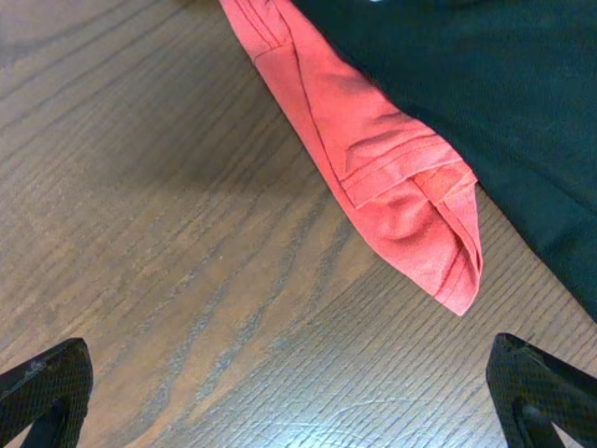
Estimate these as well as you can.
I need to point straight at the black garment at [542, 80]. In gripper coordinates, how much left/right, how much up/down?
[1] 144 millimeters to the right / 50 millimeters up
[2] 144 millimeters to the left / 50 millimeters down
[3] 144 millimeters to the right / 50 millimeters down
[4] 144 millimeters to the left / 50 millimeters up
1
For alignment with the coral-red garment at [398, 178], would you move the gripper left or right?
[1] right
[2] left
1
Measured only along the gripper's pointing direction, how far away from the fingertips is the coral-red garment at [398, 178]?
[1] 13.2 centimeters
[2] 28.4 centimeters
1
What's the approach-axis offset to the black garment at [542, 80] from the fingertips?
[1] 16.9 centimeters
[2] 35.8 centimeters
1
